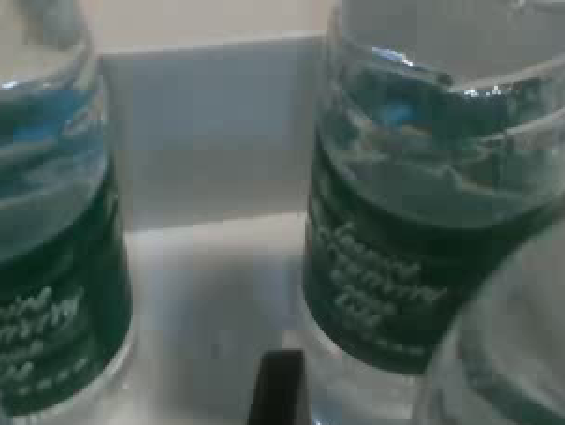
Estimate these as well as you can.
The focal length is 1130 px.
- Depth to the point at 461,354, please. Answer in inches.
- Roughly 7 inches.
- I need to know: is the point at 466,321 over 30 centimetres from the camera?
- No.
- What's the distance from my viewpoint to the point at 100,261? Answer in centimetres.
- Roughly 26 centimetres.
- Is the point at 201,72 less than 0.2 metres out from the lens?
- No.
